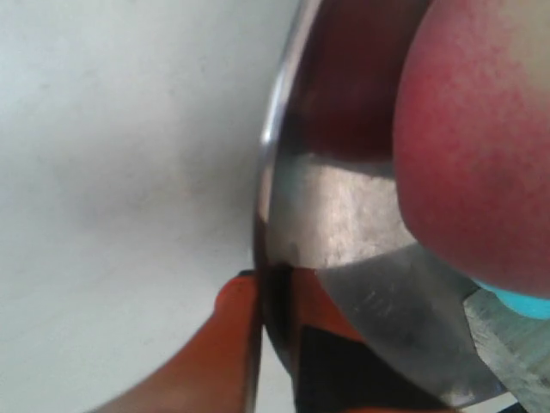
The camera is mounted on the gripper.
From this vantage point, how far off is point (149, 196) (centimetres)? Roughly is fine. 12
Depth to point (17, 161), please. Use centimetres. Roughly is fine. 10
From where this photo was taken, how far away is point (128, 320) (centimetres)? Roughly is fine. 14
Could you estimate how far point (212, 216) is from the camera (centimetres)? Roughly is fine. 13
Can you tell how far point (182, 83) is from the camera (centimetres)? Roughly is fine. 11
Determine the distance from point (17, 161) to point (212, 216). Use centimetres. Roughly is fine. 5
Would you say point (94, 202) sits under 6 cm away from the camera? No
